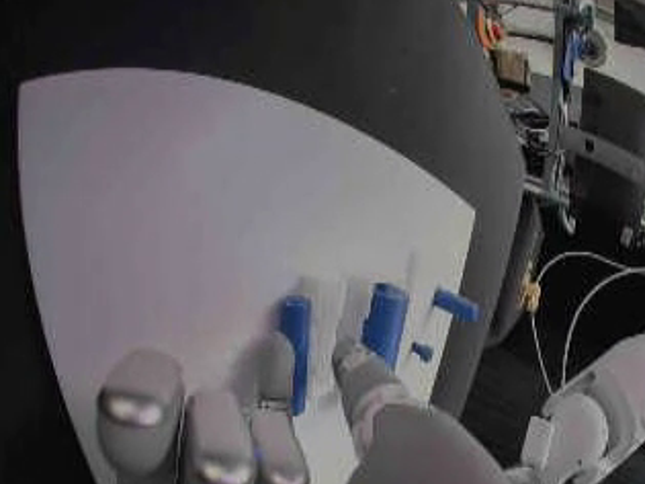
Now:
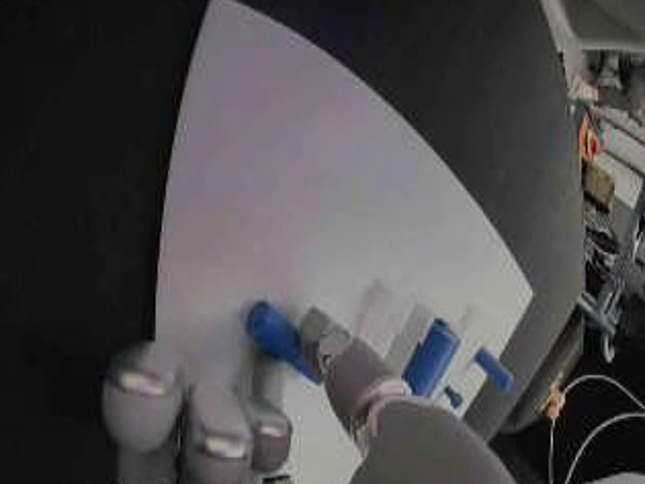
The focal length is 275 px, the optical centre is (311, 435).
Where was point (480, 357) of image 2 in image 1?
[438, 300]
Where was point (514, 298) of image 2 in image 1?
[457, 223]
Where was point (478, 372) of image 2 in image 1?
[440, 315]
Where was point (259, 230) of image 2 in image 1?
[143, 301]
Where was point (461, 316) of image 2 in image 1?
[405, 268]
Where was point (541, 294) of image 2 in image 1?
[482, 206]
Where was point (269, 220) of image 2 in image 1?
[150, 285]
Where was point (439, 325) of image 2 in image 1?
[380, 289]
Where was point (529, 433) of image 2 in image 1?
[515, 334]
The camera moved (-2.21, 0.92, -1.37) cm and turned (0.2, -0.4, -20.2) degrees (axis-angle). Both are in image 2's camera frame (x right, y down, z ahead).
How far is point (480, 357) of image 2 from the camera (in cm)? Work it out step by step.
In image 1: (438, 300)
Lens distortion: too large to triangulate
Depth by eye ~ 24.8 cm
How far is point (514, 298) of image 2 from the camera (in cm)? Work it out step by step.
In image 1: (457, 223)
Lens distortion: too large to triangulate
Depth by eye ~ 24.8 cm
